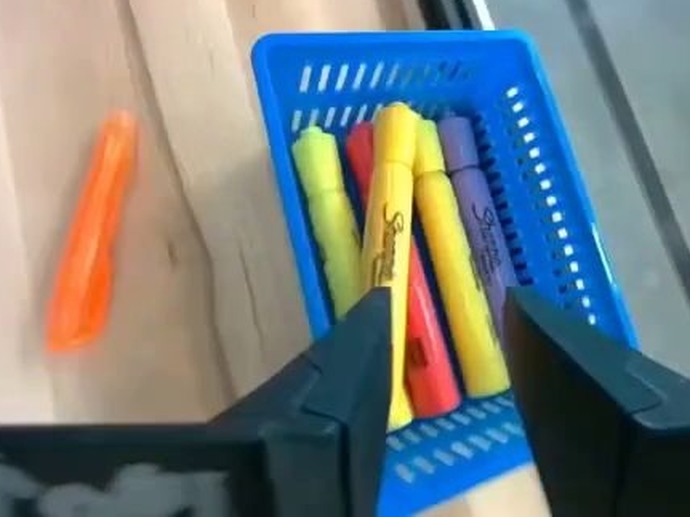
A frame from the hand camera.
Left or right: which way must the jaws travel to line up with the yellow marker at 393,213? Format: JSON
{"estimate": "left"}
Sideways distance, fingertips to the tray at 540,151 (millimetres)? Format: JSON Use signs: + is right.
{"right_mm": 42}
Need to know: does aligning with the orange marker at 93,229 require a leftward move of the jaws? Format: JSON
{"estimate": true}
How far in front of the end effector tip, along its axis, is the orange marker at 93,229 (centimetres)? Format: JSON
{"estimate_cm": 7.0}
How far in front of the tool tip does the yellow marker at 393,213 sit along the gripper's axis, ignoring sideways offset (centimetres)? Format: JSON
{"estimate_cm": 8.4}
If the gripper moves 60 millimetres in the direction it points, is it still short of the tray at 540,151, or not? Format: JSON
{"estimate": true}
